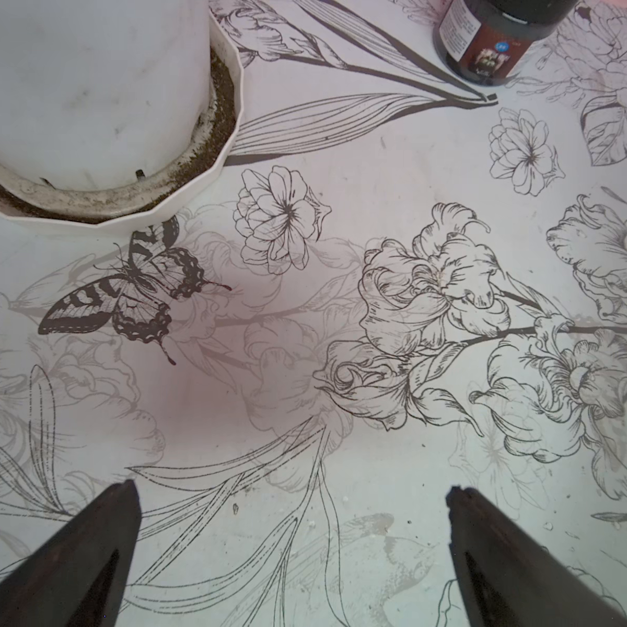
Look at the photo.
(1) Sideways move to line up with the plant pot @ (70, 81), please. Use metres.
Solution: Probably 0.082 m to the left.
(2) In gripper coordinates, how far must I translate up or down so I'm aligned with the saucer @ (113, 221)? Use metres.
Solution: It's 0.045 m up.
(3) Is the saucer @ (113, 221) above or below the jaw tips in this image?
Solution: In the image, the saucer @ (113, 221) is above the jaw tips.
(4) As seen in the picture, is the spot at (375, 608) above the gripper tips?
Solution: No.
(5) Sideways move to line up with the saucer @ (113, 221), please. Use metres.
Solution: Probably 0.091 m to the left.
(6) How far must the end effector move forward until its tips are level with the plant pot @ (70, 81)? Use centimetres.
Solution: Roughly 8.7 cm.
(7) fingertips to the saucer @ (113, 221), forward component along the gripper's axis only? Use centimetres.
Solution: I'd say 11.2 cm.
